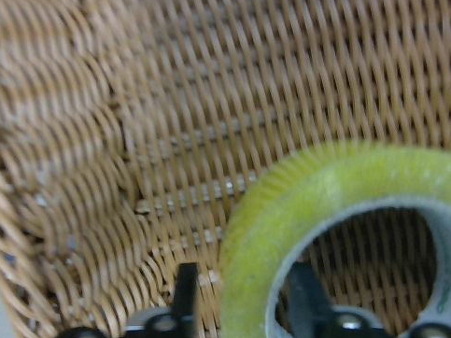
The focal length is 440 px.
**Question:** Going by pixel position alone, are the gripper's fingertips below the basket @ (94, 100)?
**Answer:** Yes.

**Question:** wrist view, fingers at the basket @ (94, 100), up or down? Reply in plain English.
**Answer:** To line up on the basket @ (94, 100), the camera view shows the gripper should go up.

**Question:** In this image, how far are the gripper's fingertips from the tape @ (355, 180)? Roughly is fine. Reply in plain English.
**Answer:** The tape @ (355, 180) is located 57 millimetres from the end effector's fingertips.

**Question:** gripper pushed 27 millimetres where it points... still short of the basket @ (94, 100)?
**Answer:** yes

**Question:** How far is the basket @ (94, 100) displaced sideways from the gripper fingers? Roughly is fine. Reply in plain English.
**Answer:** In the left-right direction, the basket @ (94, 100) is displaced from the claw by 63 millimetres left.

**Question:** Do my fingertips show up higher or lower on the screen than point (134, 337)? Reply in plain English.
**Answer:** The fingertips are higher in the image.

